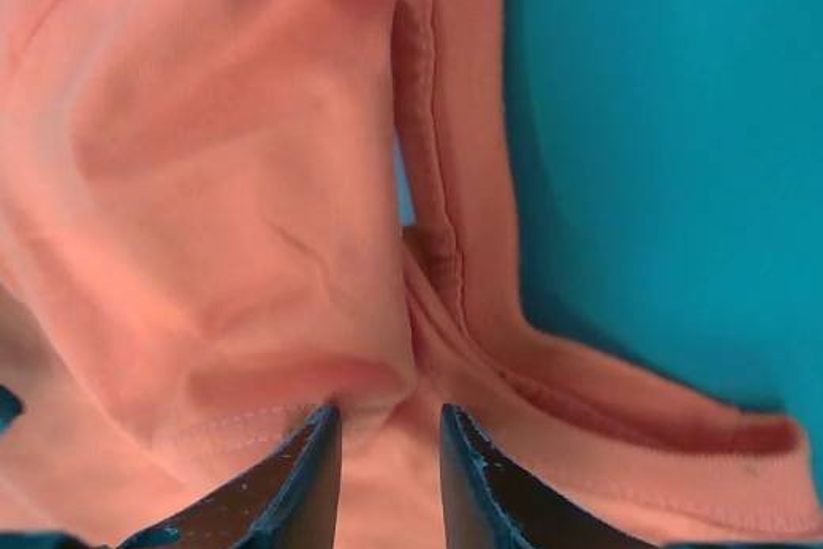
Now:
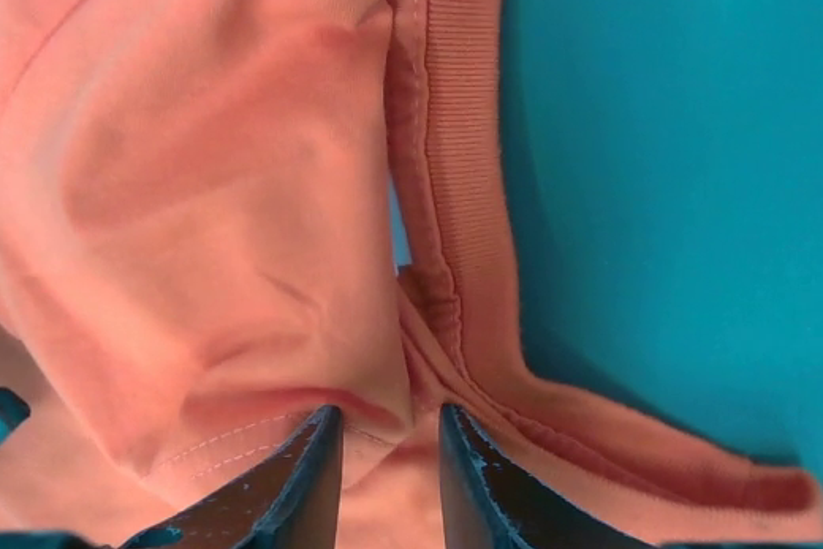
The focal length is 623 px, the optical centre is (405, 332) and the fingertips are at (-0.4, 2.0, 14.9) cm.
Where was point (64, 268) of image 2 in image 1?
[71, 227]
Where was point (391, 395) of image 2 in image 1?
[394, 355]
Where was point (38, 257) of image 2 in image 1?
[46, 216]
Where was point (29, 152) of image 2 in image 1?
[41, 107]
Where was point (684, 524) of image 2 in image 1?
[674, 472]
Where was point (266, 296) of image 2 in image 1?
[273, 256]
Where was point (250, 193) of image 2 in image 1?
[261, 147]
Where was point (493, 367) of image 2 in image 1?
[492, 323]
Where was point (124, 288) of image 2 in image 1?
[130, 248]
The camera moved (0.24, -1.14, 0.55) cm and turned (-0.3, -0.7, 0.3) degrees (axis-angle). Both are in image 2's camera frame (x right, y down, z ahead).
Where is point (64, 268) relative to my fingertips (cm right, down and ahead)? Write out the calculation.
Match in image 1: (71, 227)
Lens distortion: small
Corrected for the turn = (71, 227) rotated by (0.3, 0.7, -0.3) degrees = (80, 226)
Parallax in y = 226 - 268 = -42 px
Pixels from centre = 226 - 332 = -106 px
Depth = (focal length * move down - pixels from centre * move ahead) / parallax = (623 * (-1.14) - (-106) * 0.55) / (-42) = (-710.22 - (-58.3)) / (-42) = -651.92 / (-42) = 15.5 cm
Right of the camera = (x - centre x) * depth / focal length = (64 - 405) * 15.5 / 623 = -8.5 cm
Down from the camera = (y - centre y) * depth / focal length = (268 - 332) * 15.5 / 623 = -1.6 cm
Offset = (right, down, depth) - fingertips = (-8.5, -1.6, 15.5) - (-0.4, 2.0, 14.9) = (-8.1, -3.6, 0.6) cm
Is that point where the fingertips would close? no
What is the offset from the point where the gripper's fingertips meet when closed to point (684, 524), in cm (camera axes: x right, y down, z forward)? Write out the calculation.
Match in image 1: (674, 472)
Lens distortion: small
Corrected for the turn = (674, 472) rotated by (0.3, 0.7, -0.3) degrees = (683, 468)
Parallax in y = 468 - 524 = -56 px
Pixels from centre = 468 - 332 = 136 px
Depth = (focal length * move down - pixels from centre * move ahead) / parallax = (623 * (-1.14) - 136 * 0.55) / (-56) = (-710.22 - 74.8) / (-56) = -785.02 / (-56) = 14.0 cm
Right of the camera ≈ 6.4 cm
Down from the camera ≈ 4.4 cm
Offset = (right, down, depth) - fingertips = (6.4, 4.4, 14.0) - (-0.4, 2.0, 14.9) = (6.8, 2.4, -0.9) cm
Is that point where the fingertips would close? no
